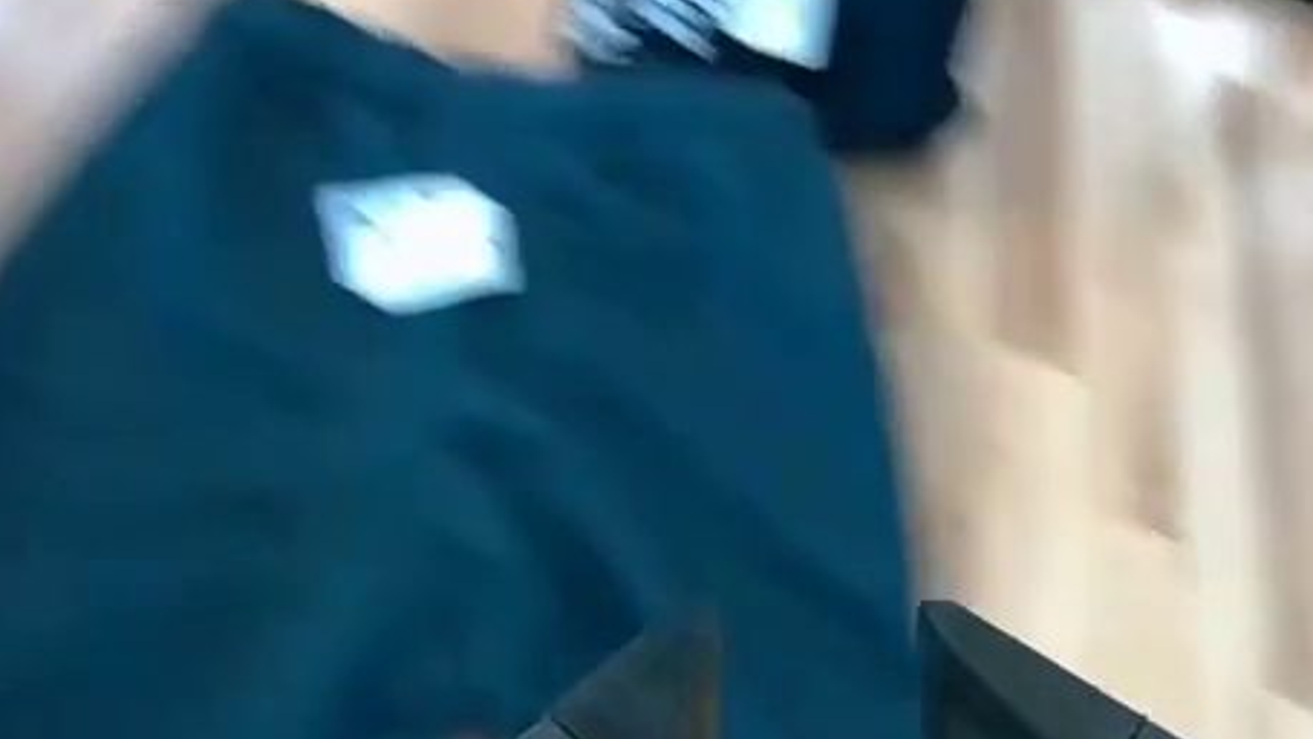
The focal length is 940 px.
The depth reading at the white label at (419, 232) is 12.8 inches.
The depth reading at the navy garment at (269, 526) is 10.9 inches.
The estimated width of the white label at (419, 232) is 2.5 inches.
